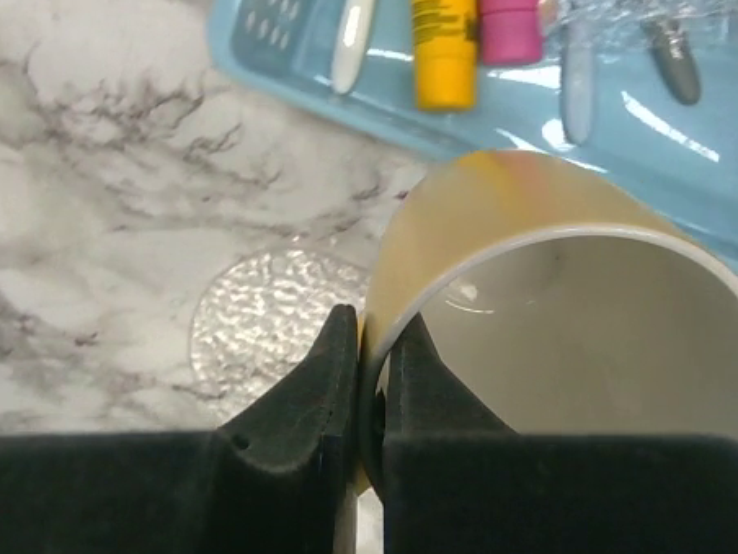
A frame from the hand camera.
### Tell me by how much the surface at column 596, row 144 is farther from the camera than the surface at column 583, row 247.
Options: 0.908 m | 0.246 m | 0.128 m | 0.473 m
0.128 m

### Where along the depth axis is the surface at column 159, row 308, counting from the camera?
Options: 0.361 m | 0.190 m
0.361 m

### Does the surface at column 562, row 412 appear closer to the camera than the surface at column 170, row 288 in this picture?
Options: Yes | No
Yes

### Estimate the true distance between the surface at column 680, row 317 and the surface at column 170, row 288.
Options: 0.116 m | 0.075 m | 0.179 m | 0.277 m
0.277 m

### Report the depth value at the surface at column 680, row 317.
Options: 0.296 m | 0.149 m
0.149 m

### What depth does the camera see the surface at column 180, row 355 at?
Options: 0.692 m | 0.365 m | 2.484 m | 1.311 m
0.365 m

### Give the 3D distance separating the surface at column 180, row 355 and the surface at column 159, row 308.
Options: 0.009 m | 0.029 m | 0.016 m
0.029 m

